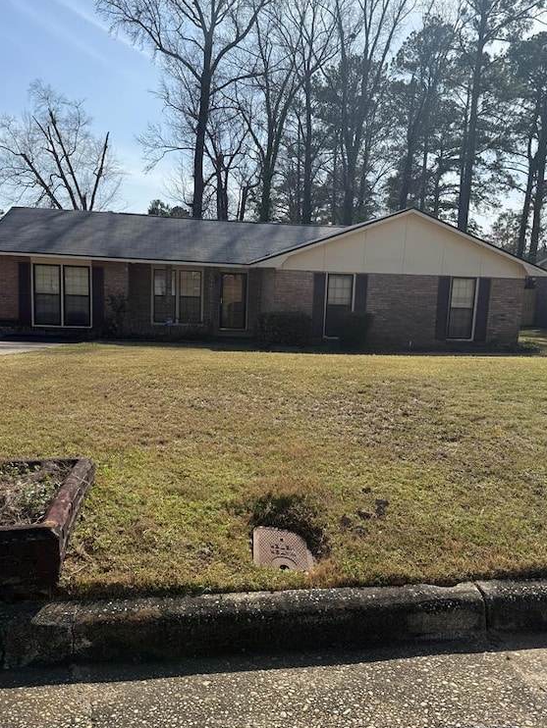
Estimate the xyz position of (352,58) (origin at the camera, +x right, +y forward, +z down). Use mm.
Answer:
(4590, 33558, -17900)

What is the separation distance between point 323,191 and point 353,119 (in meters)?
5.12

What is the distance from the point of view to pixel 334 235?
53.5ft

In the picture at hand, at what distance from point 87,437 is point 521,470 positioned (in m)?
3.74

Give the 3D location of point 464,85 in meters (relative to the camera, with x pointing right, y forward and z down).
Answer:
(10.64, 32.11, -15.55)

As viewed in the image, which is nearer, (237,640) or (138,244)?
(237,640)

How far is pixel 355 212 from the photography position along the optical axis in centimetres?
3610

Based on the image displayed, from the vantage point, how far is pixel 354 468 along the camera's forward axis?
468 cm

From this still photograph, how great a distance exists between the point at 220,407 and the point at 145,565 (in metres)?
3.04

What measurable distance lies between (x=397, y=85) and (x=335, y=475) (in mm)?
34397

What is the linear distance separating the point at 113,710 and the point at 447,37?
36.0m

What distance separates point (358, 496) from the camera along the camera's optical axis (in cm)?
417

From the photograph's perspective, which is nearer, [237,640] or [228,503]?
[237,640]

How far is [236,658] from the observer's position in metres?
2.81

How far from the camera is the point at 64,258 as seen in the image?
1664 centimetres

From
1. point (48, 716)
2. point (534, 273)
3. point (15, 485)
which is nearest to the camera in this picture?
point (48, 716)

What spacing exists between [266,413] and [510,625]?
3344mm

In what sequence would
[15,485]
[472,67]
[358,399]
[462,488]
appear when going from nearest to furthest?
[15,485], [462,488], [358,399], [472,67]

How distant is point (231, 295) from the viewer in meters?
18.5

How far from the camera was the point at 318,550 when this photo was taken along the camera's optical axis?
11.9 ft

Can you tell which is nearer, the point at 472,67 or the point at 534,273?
the point at 534,273

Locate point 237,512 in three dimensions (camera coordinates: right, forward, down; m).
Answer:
(-0.25, 3.90, 1.02)

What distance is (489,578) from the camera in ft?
10.8
